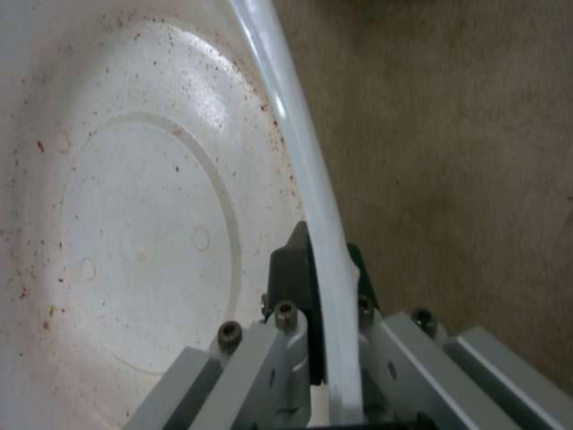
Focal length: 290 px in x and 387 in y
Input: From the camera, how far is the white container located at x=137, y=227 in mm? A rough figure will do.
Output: 183 mm
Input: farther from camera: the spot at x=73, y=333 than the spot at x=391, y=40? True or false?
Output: False
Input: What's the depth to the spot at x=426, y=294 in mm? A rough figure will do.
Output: 691 mm
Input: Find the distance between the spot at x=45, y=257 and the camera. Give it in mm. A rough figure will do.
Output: 189 mm
